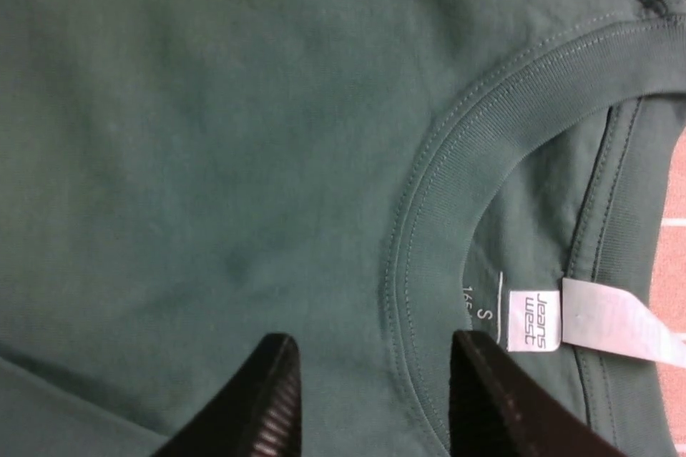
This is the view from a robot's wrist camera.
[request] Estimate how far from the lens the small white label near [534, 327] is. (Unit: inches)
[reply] 8.5 inches
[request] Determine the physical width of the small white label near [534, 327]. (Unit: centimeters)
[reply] 1.8 centimeters
